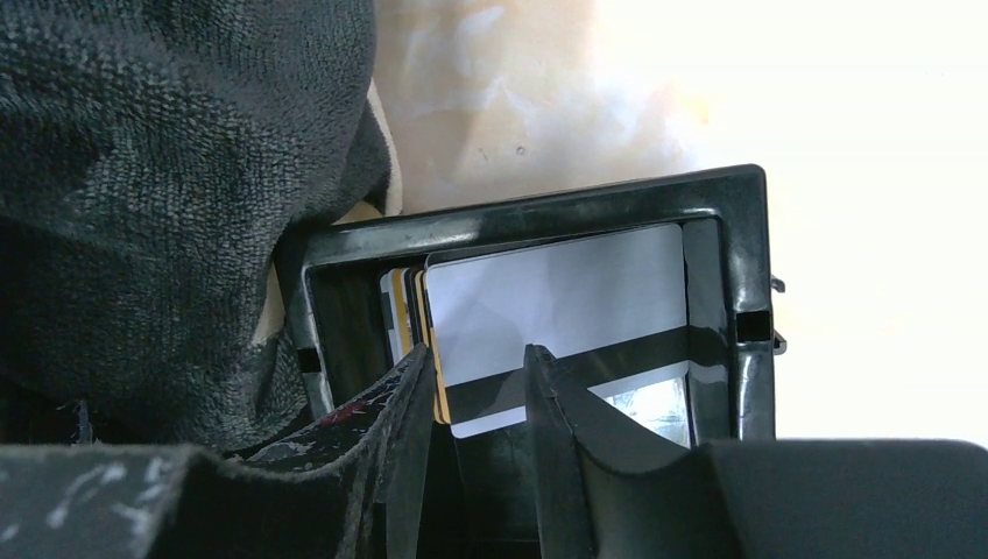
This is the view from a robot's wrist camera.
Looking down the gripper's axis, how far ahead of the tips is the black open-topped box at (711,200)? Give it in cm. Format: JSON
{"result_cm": 1}

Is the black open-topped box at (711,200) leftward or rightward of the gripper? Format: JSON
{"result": "right"}

